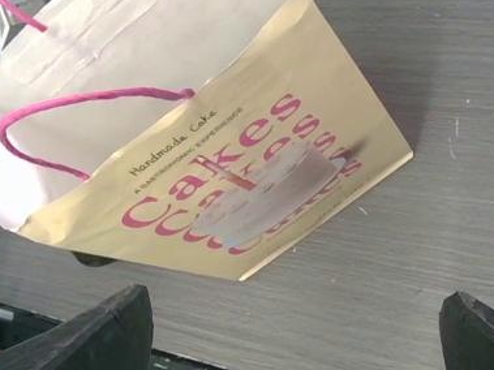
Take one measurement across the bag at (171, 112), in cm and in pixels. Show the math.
Real size ≈ 21.4 cm
Opposite edges: (5, 229), (318, 11)
Size in pixels = √((318 - 5)² + (229 - 11)²) = 381 px
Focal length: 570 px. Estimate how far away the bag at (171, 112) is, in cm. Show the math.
Distance from the camera = focal length · real size / size in pixels = 570 · 21.4 / 381 = 32.0 cm
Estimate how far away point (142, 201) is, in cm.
34.0
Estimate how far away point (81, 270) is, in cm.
63.3
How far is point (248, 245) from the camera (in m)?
0.49
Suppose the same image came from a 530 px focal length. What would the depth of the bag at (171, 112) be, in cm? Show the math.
Distance from the camera = focal length · real size / size in pixels = 530 · 21.4 / 381 = 29.8 cm
